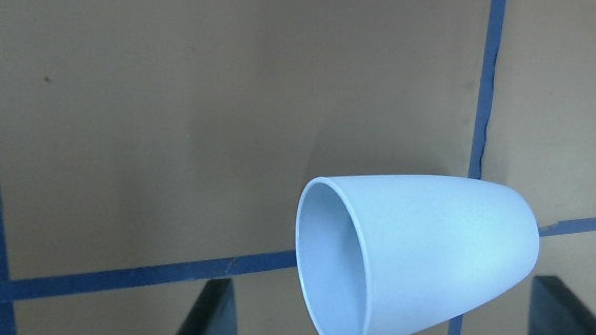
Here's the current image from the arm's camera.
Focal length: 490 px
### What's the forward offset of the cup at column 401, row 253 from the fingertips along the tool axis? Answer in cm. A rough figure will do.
Around 4 cm

